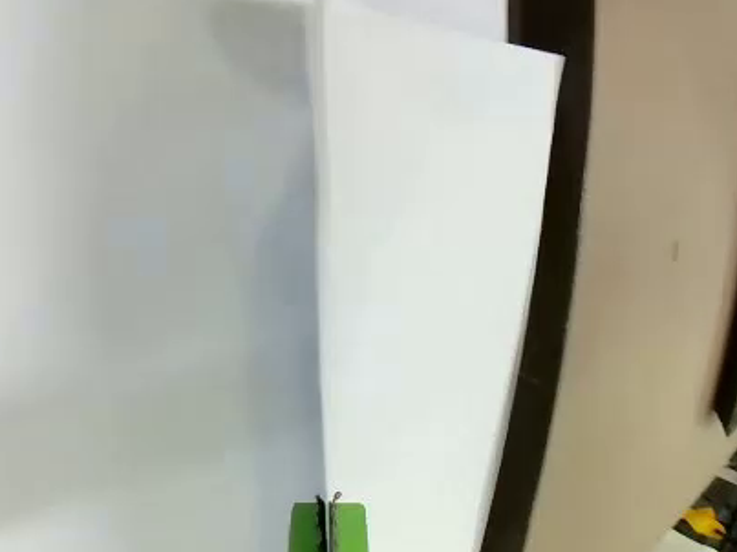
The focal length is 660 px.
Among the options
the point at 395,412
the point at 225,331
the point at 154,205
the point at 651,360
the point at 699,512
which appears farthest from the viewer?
the point at 699,512

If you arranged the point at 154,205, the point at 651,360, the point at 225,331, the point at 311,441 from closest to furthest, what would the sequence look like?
the point at 154,205 → the point at 225,331 → the point at 311,441 → the point at 651,360

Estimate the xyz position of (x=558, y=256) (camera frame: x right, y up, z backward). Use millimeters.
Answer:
(82, 9, -277)

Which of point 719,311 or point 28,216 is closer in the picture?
point 28,216

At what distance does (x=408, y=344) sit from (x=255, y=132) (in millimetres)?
101

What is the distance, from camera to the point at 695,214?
1.523ft

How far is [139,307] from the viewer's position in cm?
17.1

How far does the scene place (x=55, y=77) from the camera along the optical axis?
140 millimetres

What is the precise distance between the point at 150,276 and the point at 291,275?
0.05 meters

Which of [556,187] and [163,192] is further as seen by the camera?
[556,187]

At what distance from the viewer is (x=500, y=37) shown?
24.8 cm

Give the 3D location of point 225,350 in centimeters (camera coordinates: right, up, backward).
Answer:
(-4.3, -2.2, -19.4)

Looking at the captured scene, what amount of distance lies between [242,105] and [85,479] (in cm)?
11.5

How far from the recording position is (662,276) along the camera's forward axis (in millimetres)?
439

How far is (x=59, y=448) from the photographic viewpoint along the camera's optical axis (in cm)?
16.1

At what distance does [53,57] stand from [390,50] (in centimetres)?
10.2

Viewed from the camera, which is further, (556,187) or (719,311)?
(719,311)

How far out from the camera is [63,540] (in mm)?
167

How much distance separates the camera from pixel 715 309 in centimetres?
56.7

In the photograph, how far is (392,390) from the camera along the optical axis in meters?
0.24

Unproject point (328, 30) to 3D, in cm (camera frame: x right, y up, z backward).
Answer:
(-1.1, 7.5, -19.1)

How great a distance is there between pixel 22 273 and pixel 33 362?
0.02 meters

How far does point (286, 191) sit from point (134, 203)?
4.9 centimetres
